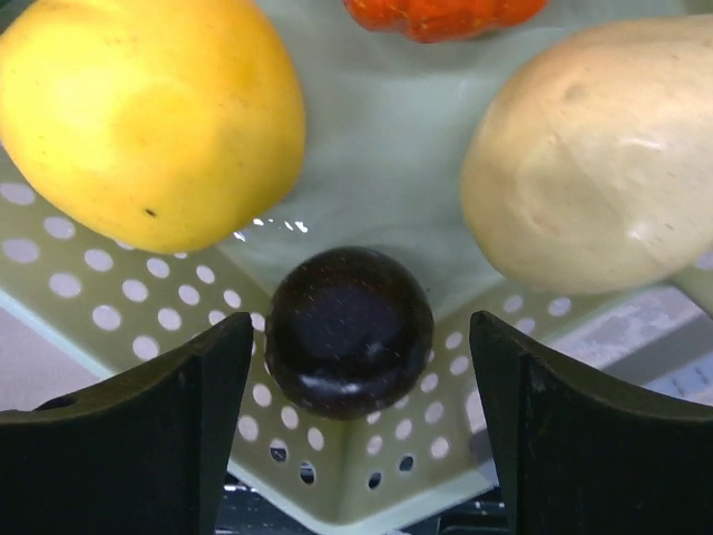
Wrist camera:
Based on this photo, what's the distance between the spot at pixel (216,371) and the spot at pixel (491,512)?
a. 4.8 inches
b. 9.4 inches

b

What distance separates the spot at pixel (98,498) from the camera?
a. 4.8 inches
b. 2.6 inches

b

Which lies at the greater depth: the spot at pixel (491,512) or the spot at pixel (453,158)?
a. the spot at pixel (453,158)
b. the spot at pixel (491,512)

b

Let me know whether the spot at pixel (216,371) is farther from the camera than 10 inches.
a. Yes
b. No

b

